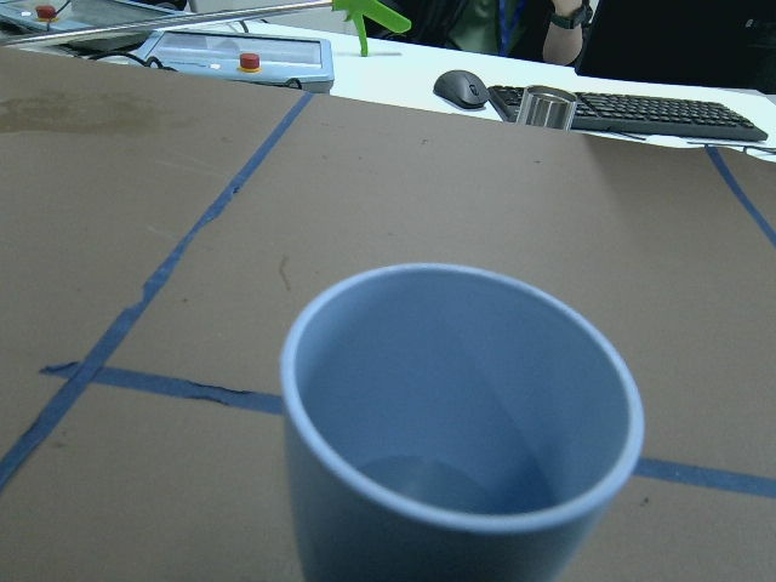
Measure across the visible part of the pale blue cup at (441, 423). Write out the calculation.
Real size ~ 7.4 cm
Edge pixels: (285, 423), (643, 423)
Size in the image = 643 - 285 = 358 px
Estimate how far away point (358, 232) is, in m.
0.365
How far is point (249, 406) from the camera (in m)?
0.241
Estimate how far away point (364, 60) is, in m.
1.027
